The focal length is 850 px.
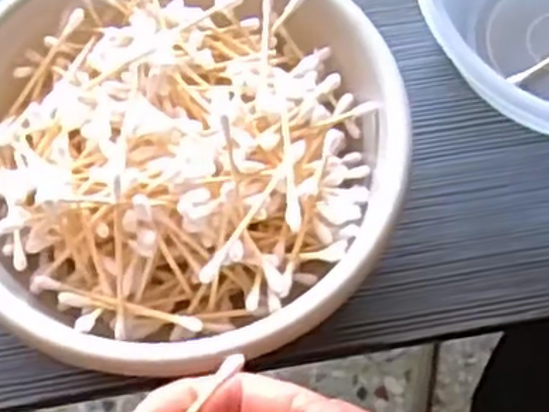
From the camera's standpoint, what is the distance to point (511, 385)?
0.450 m

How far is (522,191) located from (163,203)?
17.3 cm

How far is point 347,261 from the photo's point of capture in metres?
0.321

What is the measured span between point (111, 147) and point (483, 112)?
185 mm

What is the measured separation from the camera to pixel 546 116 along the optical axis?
1.263 ft

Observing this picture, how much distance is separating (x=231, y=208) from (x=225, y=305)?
5.0 centimetres

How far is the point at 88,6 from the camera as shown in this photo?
0.379 m

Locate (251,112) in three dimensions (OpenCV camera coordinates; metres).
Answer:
(-0.009, -0.038, 0.345)

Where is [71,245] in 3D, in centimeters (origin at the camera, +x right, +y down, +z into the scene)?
(-8.1, 1.5, 34.2)

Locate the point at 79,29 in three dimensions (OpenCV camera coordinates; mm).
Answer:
(-87, -79, 377)

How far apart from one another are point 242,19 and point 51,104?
9.2cm

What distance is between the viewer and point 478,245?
0.391 m

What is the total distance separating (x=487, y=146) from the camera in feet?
1.335

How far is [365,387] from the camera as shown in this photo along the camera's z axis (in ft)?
2.845

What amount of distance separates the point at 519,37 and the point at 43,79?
242 mm

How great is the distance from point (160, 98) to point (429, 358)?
43.7cm

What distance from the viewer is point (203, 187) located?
1.072 feet

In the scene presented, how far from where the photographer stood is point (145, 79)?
349mm
